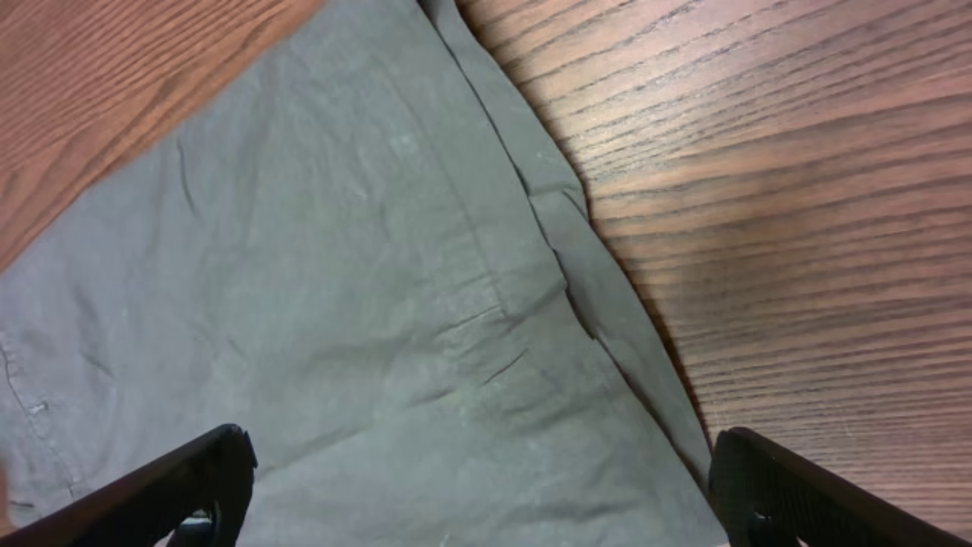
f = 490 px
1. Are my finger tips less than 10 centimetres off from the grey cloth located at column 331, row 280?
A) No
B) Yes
A)
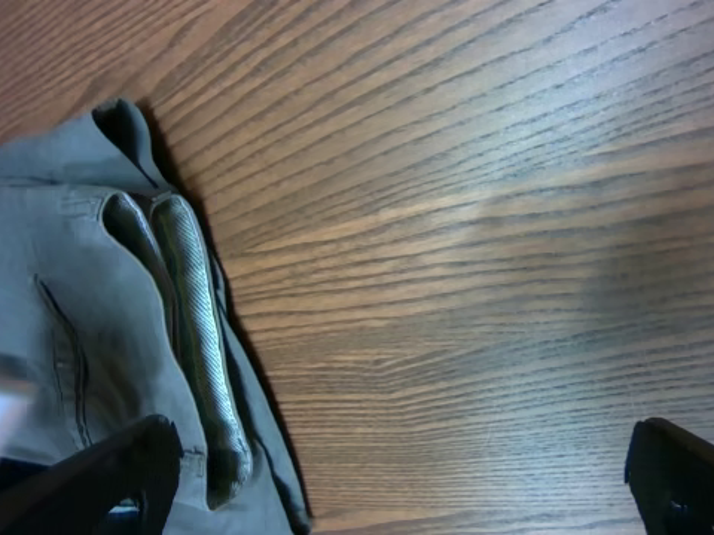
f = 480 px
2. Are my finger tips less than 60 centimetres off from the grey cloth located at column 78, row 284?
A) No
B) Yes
B)
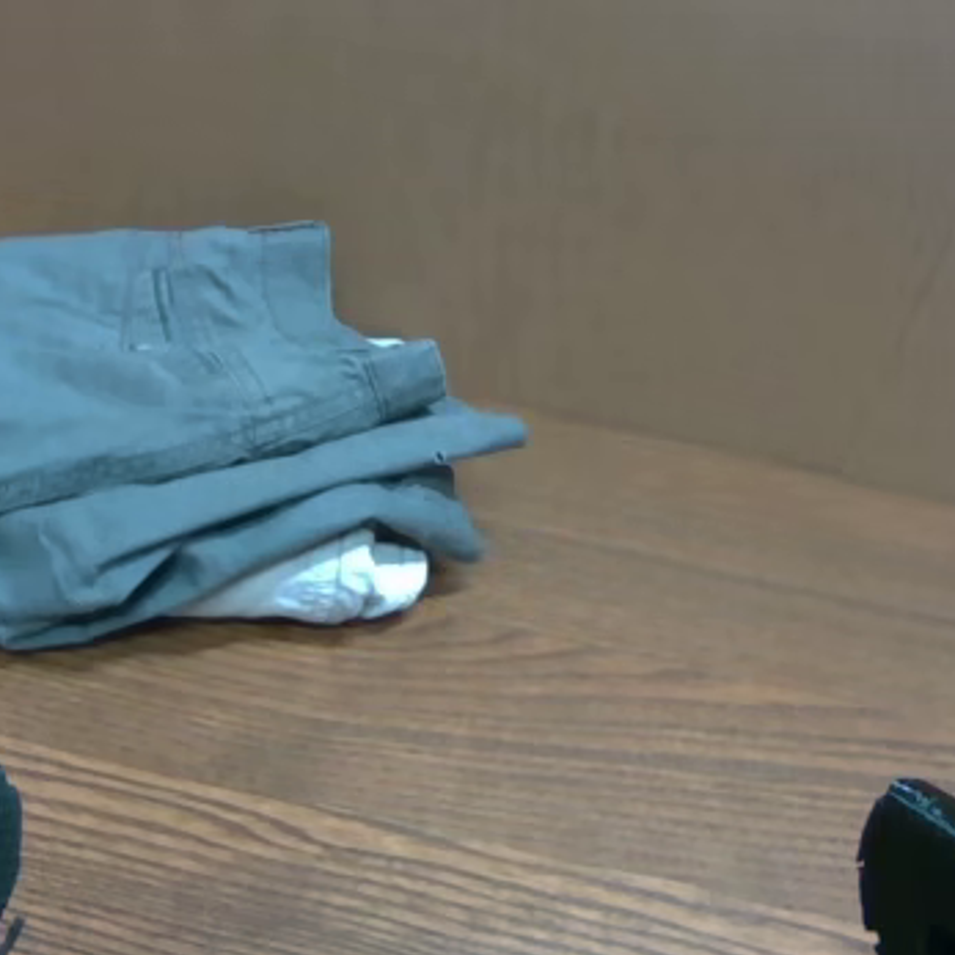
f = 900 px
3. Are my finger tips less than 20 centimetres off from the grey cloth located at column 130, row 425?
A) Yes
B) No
B)
